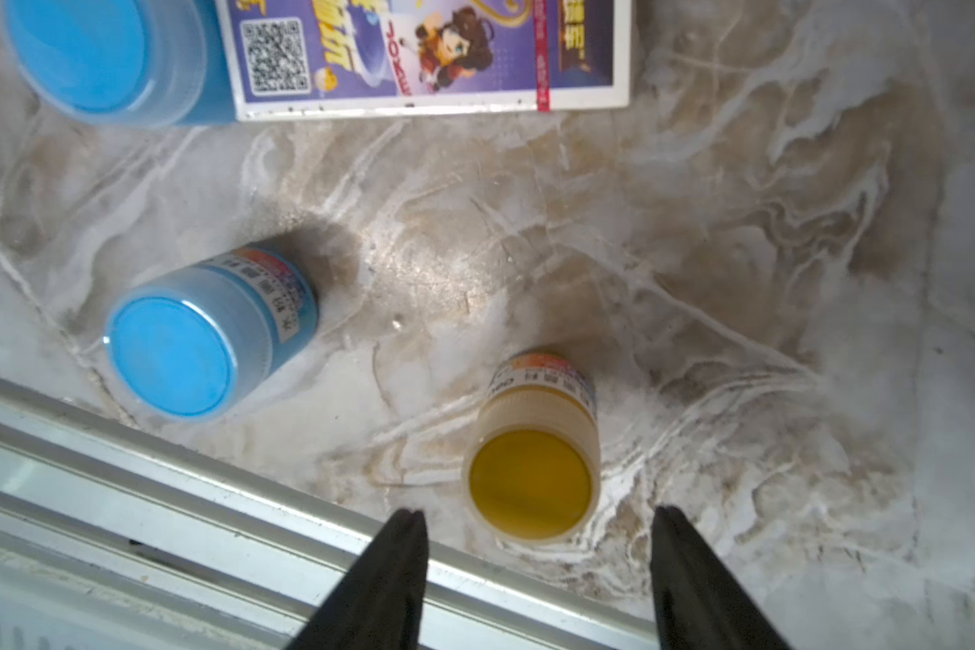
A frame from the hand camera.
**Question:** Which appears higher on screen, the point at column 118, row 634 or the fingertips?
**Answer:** The fingertips are higher in the image.

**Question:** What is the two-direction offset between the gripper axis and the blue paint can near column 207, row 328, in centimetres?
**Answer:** You'd move 7.7cm left and 3.1cm up.

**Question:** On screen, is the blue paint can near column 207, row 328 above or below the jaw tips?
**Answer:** In the picture, the blue paint can near column 207, row 328 is above the jaw tips.

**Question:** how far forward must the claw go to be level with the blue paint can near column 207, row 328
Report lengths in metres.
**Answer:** Around 0.024m forward.

